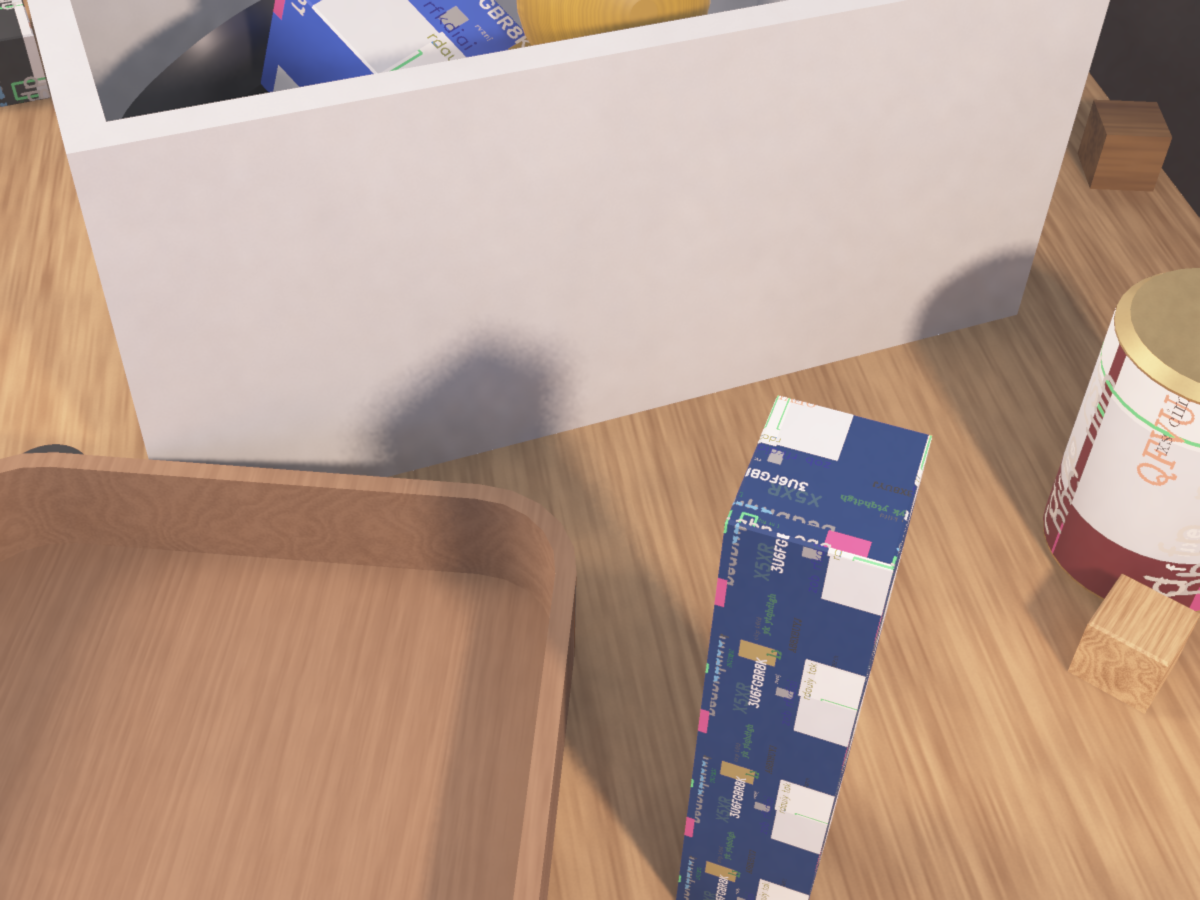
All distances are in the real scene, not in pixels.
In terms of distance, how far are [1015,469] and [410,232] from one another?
26.3 cm

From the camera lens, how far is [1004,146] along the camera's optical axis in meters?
0.590

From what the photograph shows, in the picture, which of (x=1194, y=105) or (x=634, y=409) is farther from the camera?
(x=1194, y=105)

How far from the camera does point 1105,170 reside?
73.1cm

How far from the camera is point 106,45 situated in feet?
2.232

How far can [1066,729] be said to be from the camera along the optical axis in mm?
508

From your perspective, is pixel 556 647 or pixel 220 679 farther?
pixel 220 679

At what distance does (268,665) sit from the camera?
1.688ft

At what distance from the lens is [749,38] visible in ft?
1.662

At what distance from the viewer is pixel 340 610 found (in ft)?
1.748

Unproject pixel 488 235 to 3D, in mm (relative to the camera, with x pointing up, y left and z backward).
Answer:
(76, 39, -522)

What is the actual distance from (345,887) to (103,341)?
0.954ft

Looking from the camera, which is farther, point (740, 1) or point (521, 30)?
point (740, 1)

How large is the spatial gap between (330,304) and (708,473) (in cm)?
16.8

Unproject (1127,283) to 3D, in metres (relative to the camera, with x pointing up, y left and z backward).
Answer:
(0.077, -0.245, -0.685)

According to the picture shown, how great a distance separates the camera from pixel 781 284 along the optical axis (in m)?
0.595

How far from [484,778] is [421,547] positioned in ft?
0.309

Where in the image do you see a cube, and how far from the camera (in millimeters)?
[1124, 145], 720 millimeters
